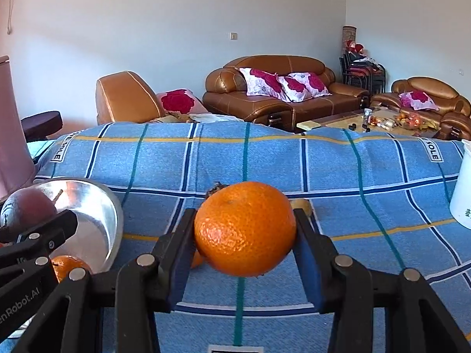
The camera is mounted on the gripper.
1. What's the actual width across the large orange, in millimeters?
43
